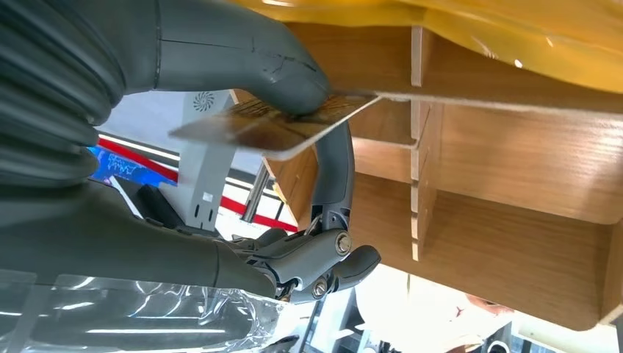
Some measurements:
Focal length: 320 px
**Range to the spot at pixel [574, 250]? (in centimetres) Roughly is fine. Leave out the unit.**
18

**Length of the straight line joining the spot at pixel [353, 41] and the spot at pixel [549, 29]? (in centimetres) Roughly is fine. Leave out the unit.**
7

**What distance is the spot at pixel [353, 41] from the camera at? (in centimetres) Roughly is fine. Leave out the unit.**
14

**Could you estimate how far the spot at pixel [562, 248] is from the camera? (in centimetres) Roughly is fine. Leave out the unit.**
18

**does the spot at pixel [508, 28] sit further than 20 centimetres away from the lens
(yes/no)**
no

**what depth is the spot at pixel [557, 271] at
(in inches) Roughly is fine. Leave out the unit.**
7

